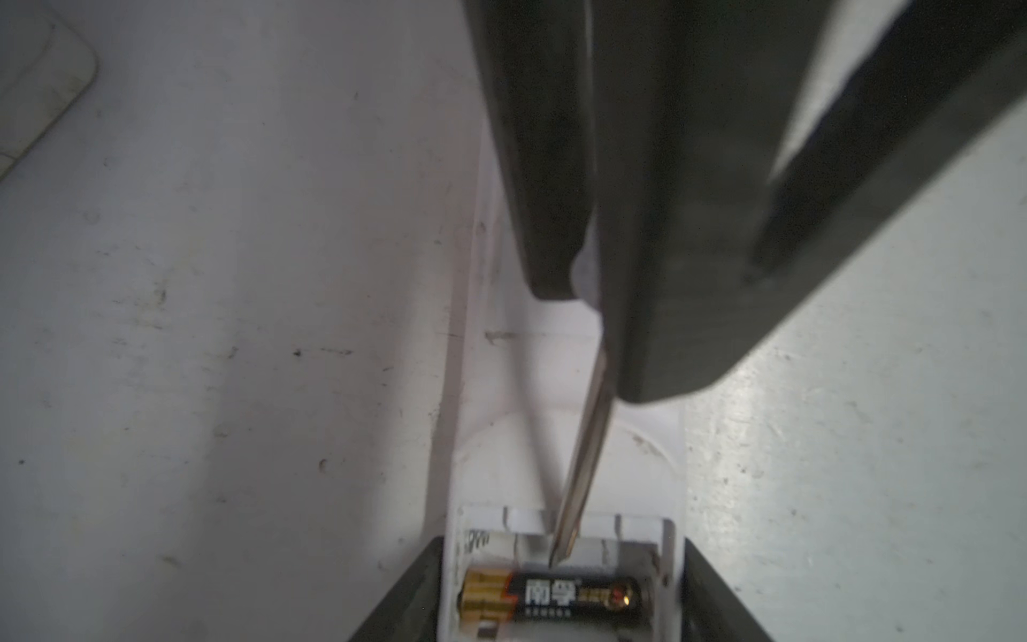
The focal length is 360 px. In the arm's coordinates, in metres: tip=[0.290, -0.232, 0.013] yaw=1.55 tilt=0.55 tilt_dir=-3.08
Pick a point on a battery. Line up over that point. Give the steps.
Battery: at (500, 594)
Where the gripper would land: (546, 555)
Offset right in the image: about -0.010 m
Offset up in the image: about -0.004 m
Image right, in the arm's axes = (cos(yaw), sin(yaw)) = (cos(1.55), sin(1.55)) = (0.021, 1.000)
Image up, in the arm's axes = (-sin(yaw), cos(yaw)) = (-1.000, 0.021)
Move = offset right * image right + offset up * image up = -0.010 * (0.021, 1.000) + (-0.004) * (-1.000, 0.021) = (0.004, -0.010) m
Goal = tip + move = (0.290, -0.232) + (0.004, -0.010) = (0.294, -0.242) m
Distance to move = sqrt(0.004^2 + (-0.010)^2) = 0.011 m
Lined up already (within 0.02 m)? 0.011 < 0.02, so yes
